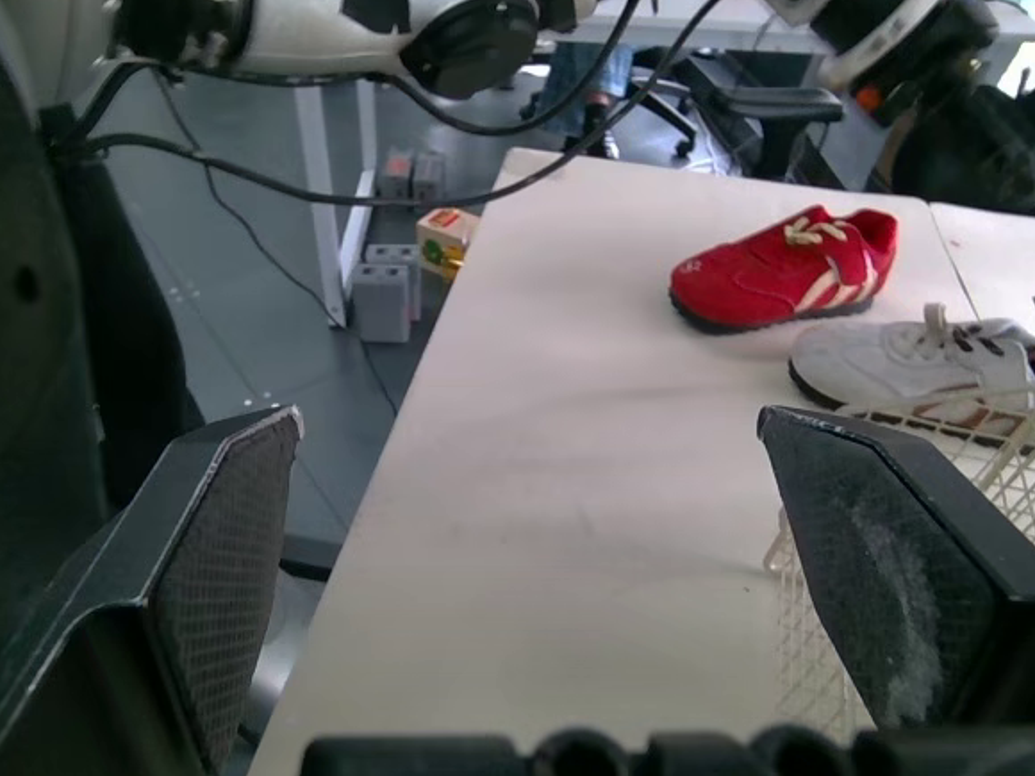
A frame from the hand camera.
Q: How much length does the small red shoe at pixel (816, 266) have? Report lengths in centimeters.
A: 15.5 cm
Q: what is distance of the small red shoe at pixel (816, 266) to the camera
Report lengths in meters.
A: 0.469 m
